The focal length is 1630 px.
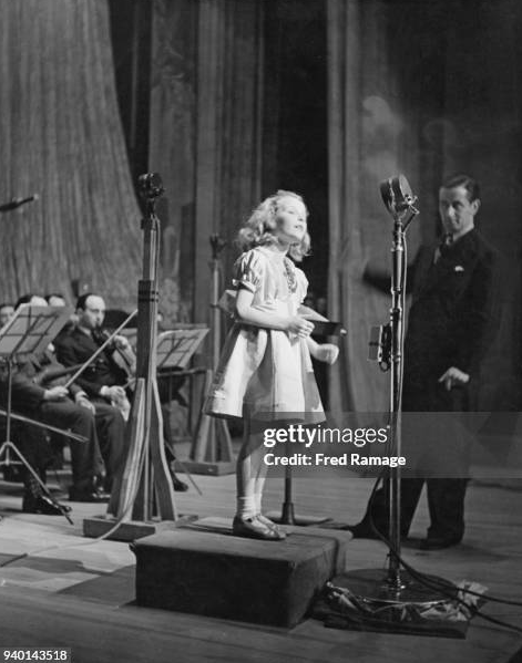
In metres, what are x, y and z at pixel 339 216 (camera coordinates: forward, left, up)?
(10.69, -0.52, 0.75)

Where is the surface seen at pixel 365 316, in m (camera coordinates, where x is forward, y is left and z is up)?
(10.48, -0.67, 0.10)

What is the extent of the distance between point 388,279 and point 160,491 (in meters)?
4.21

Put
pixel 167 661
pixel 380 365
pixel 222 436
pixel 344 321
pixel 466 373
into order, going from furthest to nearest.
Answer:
pixel 222 436 > pixel 344 321 > pixel 466 373 > pixel 380 365 > pixel 167 661

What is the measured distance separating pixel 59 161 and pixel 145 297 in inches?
240

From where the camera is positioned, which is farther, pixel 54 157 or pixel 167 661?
pixel 54 157

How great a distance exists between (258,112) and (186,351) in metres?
2.34

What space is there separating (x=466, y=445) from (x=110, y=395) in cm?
396

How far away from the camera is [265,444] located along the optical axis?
237 inches

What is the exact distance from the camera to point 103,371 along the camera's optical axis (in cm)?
1119

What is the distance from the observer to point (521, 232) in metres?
8.82

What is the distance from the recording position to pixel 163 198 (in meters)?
13.4

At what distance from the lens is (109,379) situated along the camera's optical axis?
36.7 ft

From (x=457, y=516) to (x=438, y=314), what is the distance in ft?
3.15

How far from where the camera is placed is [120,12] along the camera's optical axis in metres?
13.7

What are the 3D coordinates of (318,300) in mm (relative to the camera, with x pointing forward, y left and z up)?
(12594, -445, 239)

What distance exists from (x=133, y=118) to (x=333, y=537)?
348 inches

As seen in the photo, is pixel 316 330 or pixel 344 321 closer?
pixel 316 330

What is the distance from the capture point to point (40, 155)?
13204mm

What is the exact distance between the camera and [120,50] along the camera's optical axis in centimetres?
1404

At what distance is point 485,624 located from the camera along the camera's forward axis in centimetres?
541

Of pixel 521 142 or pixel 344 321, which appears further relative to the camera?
pixel 344 321

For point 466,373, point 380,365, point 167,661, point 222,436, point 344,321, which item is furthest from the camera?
point 222,436
